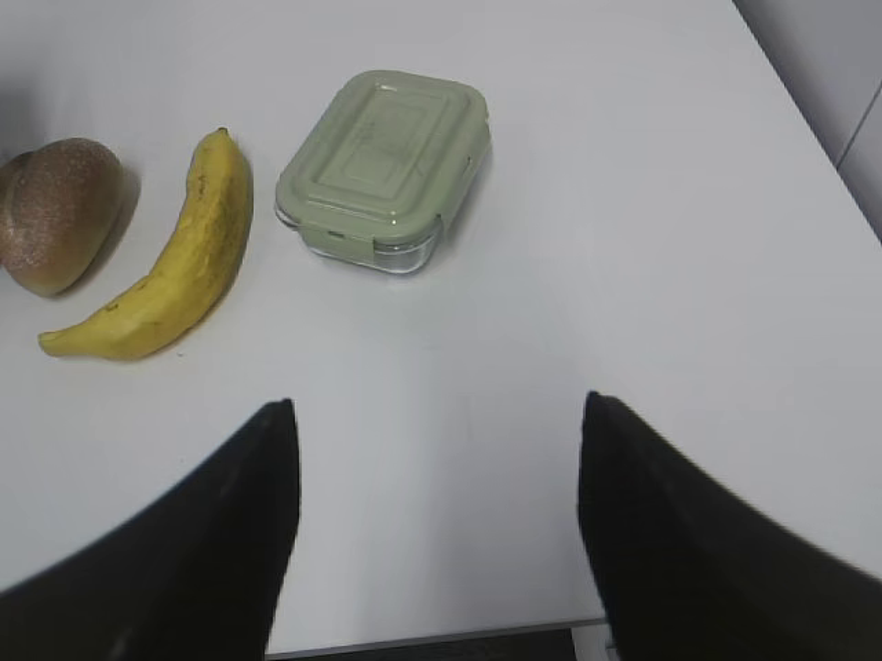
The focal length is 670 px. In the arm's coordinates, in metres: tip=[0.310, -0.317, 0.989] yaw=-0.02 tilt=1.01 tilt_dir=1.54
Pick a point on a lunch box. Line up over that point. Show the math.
Lunch box: pixel (387, 165)
Where the gripper would land: (417, 634)
Error right in the picture ≈ -0.019 m
Error up in the picture ≈ 0.243 m
Picture right, in the arm's axes = (cos(yaw), sin(yaw)) = (cos(-0.02), sin(-0.02)) = (1.000, -0.020)
Picture up, in the arm's axes = (-sin(yaw), cos(yaw)) = (0.020, 1.000)
Move = error right * picture right + error up * picture up = -0.019 * (1.000, -0.020) + 0.243 * (0.020, 1.000) = (-0.014, 0.243) m
Target = tip + move = (0.310, -0.317) + (-0.014, 0.243) = (0.296, -0.074) m
Distance to move = sqrt((-0.014)^2 + 0.243^2) = 0.243 m
Lined up before moving (within 0.02 m)? 0.243 >= 0.02, so no
